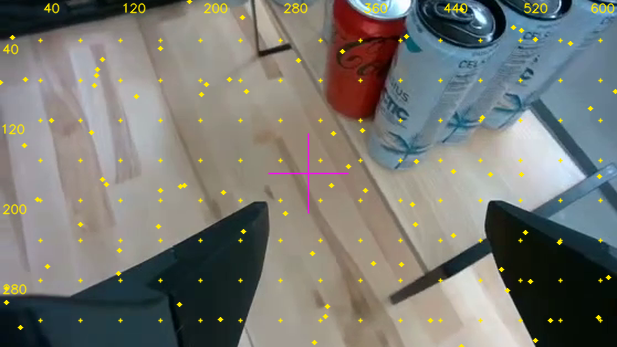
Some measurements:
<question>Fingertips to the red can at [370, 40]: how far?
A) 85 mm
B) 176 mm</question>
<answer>B</answer>
